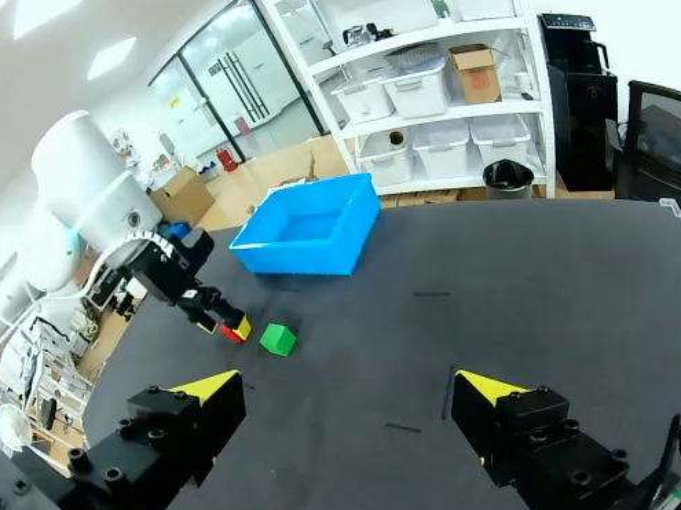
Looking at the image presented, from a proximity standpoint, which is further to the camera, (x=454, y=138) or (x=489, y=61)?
(x=454, y=138)

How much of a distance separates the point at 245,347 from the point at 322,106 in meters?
1.400

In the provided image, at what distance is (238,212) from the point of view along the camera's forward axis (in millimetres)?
2777

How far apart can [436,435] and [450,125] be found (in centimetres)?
155.1

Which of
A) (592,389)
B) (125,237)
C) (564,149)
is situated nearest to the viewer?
(592,389)

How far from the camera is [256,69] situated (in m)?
3.101

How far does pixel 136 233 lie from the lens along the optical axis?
0.877ft

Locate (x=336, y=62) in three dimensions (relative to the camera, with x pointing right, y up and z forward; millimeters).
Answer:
(-37, 950, 1206)

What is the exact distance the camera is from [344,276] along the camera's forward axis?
1.371 feet

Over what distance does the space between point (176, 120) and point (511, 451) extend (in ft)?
17.479

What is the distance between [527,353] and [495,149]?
4.316ft

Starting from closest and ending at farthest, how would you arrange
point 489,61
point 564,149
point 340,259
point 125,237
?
point 125,237, point 340,259, point 489,61, point 564,149

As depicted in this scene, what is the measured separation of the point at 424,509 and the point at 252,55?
13.544ft

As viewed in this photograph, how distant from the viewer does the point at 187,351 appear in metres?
0.453

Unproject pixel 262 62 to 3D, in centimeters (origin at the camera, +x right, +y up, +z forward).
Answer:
(-102.8, 245.2, 301.2)

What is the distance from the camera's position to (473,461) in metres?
0.181

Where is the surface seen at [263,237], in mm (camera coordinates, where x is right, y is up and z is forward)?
(-149, 36, 550)

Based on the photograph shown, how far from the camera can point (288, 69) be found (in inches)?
117.84

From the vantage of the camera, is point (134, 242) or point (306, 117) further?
point (306, 117)

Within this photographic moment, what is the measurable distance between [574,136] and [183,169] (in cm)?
398.4

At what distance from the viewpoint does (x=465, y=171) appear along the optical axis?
1398 millimetres

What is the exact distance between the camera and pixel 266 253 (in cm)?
45.3

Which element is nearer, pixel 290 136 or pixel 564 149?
pixel 564 149
